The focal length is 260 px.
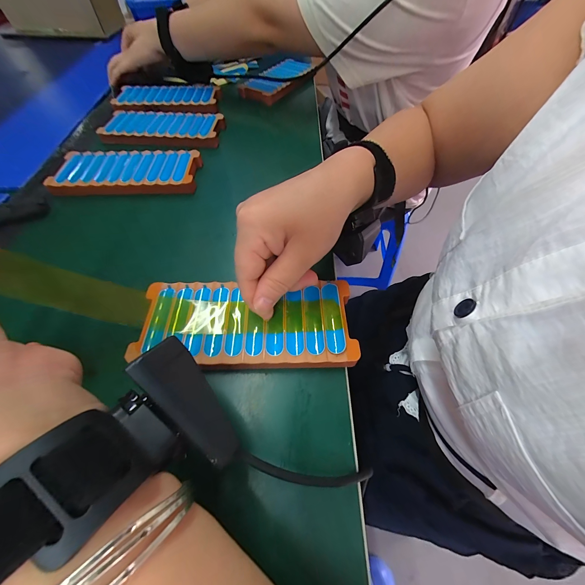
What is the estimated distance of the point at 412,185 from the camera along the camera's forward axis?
11.01 inches

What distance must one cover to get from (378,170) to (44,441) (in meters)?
0.250

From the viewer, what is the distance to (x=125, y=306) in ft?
0.647

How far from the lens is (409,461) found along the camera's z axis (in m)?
0.283

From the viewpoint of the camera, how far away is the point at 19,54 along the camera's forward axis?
2.210 feet

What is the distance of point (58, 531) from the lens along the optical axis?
2.97 inches

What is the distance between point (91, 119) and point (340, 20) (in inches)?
15.96

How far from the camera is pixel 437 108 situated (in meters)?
0.242

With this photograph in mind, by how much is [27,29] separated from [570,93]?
46.49 inches

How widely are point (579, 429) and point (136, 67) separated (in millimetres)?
723

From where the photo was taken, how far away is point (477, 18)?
330 mm

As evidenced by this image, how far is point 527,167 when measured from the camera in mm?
165

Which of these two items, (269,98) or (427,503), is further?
(269,98)

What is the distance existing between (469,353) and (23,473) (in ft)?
0.715

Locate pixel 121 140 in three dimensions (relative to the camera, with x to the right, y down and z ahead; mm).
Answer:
(-252, -223, 375)

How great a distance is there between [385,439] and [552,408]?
0.696ft

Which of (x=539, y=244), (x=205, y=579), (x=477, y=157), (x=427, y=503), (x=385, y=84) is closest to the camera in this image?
(x=205, y=579)

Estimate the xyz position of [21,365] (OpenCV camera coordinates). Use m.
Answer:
(-0.107, 0.029, 0.101)

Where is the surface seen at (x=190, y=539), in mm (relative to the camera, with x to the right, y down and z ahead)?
(-38, 92, 96)

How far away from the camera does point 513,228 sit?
0.165 meters

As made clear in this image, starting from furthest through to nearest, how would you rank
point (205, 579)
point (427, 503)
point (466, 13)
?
point (466, 13)
point (427, 503)
point (205, 579)

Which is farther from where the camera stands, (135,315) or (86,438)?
(135,315)

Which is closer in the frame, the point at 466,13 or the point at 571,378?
the point at 571,378
